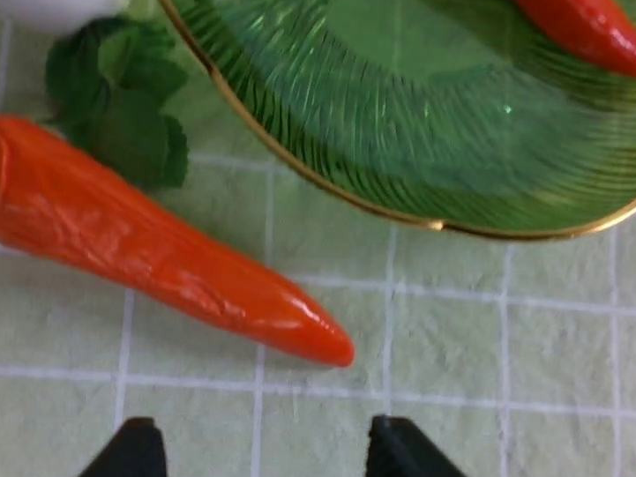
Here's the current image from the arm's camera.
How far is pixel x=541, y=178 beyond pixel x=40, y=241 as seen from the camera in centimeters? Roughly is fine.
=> 9 cm.
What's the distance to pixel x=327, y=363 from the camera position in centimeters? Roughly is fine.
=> I'd say 28 cm.
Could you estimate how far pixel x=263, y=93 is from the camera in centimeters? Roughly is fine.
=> 29 cm or so.
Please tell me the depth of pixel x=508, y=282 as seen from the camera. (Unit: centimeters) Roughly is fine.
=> 31 cm.
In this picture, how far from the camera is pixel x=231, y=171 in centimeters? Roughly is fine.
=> About 29 cm.
